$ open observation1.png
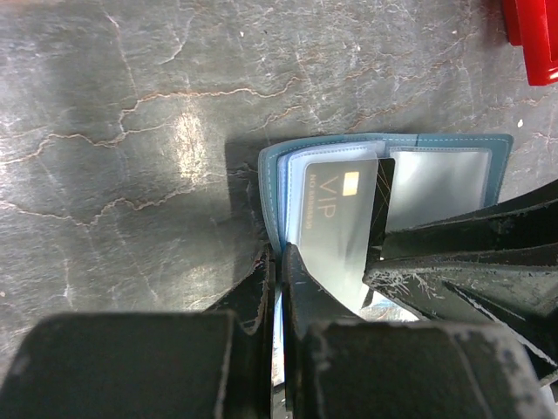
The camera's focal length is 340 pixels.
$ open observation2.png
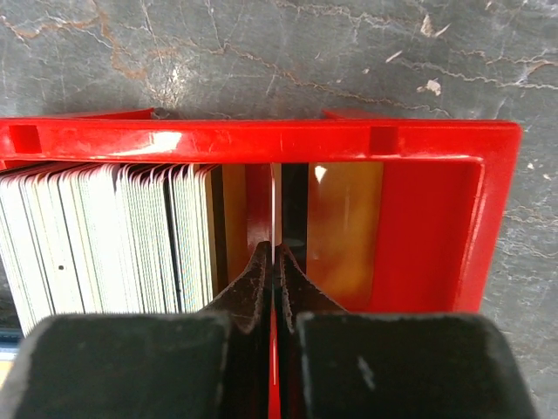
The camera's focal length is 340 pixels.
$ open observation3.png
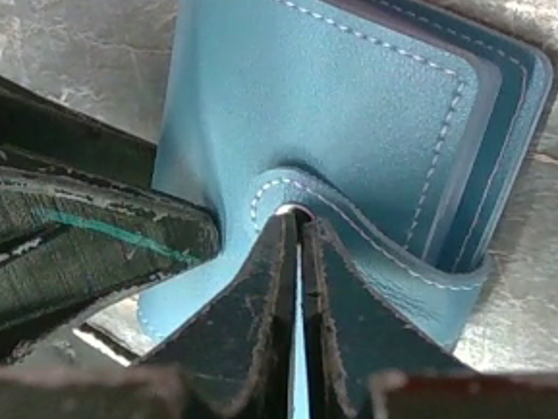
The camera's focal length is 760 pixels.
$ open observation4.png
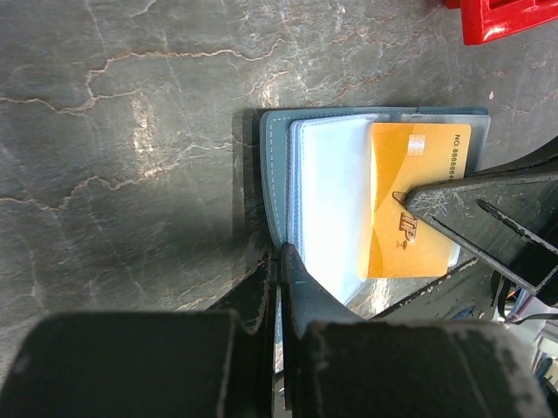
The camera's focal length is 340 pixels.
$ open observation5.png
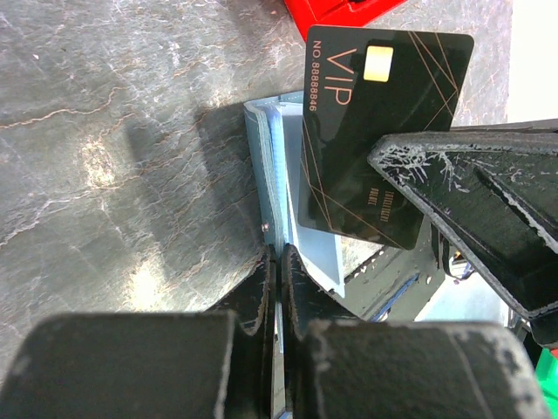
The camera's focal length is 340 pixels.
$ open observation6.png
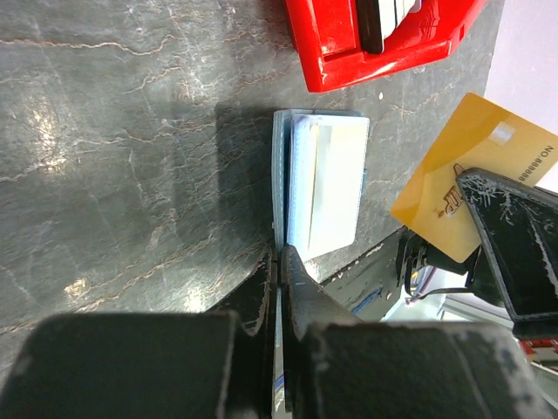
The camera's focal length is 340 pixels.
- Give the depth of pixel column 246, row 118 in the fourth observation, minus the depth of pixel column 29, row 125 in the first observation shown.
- 3.0 cm
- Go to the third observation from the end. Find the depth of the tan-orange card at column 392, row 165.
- 17.3 cm
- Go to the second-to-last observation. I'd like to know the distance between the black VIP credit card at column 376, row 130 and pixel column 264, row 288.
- 7.2 cm
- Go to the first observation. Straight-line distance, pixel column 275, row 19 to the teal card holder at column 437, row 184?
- 11.9 cm
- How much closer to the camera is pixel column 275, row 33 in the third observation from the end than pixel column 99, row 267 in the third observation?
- 3.8 cm
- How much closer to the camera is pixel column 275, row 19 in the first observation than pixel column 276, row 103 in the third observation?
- 2.0 cm
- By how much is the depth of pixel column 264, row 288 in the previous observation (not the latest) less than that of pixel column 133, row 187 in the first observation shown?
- 2.5 cm
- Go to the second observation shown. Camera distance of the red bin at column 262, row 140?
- 8.0 cm
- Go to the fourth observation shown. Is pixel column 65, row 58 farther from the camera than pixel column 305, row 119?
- no
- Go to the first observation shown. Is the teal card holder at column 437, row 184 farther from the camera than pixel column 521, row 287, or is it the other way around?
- the teal card holder at column 437, row 184
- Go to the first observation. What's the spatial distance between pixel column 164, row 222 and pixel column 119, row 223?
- 1.6 cm
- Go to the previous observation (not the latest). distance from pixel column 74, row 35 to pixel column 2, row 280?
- 9.5 cm
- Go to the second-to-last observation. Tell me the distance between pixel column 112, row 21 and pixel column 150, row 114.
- 3.8 cm
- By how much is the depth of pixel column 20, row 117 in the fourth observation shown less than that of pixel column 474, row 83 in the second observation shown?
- 6.5 cm
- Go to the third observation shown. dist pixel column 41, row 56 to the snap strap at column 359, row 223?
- 12.6 cm
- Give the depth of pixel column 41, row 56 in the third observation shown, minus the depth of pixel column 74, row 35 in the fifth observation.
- 9.3 cm
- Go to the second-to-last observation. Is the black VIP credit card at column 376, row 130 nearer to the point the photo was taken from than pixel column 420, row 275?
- yes
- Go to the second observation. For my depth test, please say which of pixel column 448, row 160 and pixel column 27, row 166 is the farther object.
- pixel column 27, row 166
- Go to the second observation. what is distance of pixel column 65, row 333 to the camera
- 3.3 cm
